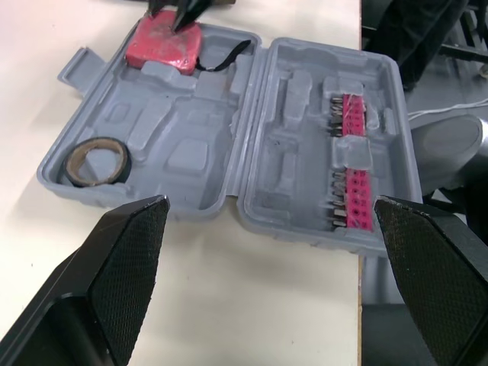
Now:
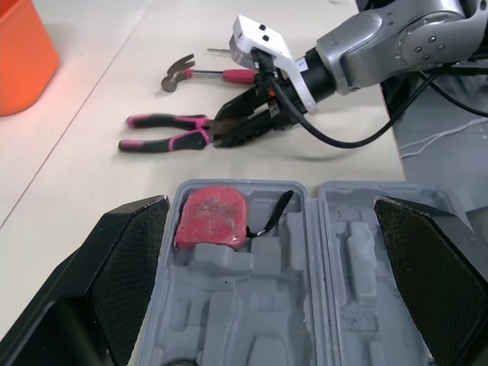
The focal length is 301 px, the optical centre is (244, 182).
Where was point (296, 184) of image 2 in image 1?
[253, 35]
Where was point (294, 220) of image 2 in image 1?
[242, 59]
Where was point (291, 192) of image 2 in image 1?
[248, 42]
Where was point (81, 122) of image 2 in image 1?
out of view
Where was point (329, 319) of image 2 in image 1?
[252, 125]
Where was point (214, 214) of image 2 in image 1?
[167, 38]
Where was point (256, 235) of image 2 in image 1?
[205, 69]
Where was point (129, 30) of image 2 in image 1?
out of view
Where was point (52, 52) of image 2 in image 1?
out of view
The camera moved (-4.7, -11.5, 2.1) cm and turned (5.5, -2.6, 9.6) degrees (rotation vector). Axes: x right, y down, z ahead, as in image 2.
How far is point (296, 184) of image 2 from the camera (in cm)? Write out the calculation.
Match in image 1: (253, 35)
Lens distortion: small
Without the rotation = (253, 35) rotated by (-5.5, 2.6, -9.6) degrees = (245, 69)
Shift in y = 69 − 184 = -115 px
Pixels from centre = 69 − 182 = -113 px
Depth = (focal length × move down − pixels from centre × move ahead) ÷ shift = (301 × (-11.5) − (-113) × 2.1) ÷ (-115) = (-3461.5 − (-237.3)) ÷ (-115) = -3224.2 ÷ (-115) = 28.0 cm
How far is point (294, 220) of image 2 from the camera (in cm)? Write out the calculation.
Match in image 1: (242, 59)
Lens distortion: small
Without the rotation = (242, 59) rotated by (-5.5, 2.6, -9.6) degrees = (238, 92)
Shift in y = 92 − 220 = -128 px
Pixels from centre = 92 − 182 = -90 px
Depth = (focal length × move down − pixels from centre × move ahead) ÷ shift = (301 × (-11.5) − (-90) × 2.1) ÷ (-128) = (-3461.5 − (-189)) ÷ (-128) = -3272.5 ÷ (-128) = 25.6 cm
